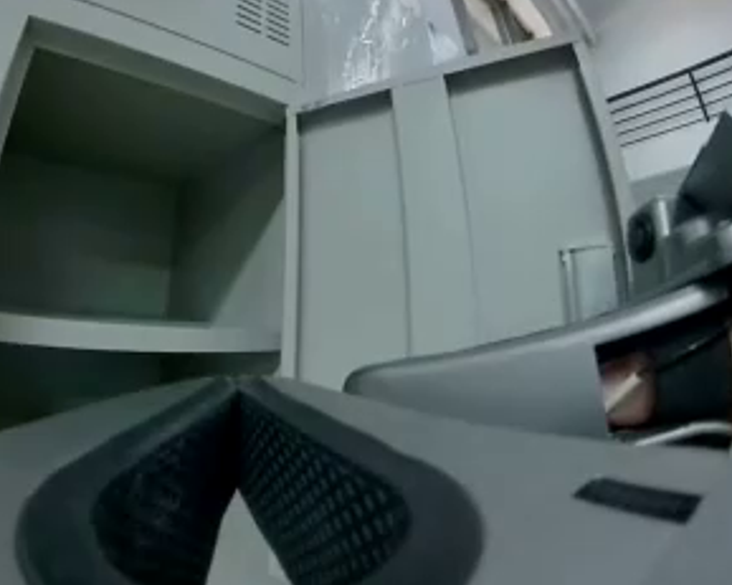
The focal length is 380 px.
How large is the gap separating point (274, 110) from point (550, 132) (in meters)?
0.235

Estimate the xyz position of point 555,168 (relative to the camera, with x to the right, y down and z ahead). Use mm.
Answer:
(137, -79, 263)

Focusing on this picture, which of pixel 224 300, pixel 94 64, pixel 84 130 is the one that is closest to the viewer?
pixel 94 64

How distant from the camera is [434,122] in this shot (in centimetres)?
28.1

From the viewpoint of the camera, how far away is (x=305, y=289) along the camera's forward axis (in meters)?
0.326

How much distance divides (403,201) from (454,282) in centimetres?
7.1

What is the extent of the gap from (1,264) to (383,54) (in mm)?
737

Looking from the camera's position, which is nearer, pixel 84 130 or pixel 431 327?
pixel 431 327

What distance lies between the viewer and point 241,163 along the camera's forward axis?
45.3 centimetres

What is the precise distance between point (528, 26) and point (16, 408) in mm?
7024

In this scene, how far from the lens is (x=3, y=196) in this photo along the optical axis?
39.4cm

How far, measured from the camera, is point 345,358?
311 mm

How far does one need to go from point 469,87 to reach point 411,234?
0.420 ft

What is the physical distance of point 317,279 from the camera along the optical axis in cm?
32.3

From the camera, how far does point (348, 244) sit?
315 mm

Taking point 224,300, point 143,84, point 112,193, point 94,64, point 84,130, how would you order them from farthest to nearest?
point 112,193 > point 224,300 > point 84,130 > point 143,84 > point 94,64

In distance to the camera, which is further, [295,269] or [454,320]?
[295,269]

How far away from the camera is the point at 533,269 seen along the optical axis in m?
0.269

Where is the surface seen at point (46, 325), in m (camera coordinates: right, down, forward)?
(-0.222, 0.038, 0.218)

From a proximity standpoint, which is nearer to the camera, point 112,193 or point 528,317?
point 528,317

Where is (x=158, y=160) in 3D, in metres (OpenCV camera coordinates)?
(-0.295, -0.183, 0.470)

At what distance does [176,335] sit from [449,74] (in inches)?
12.17

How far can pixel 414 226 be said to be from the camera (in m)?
0.287
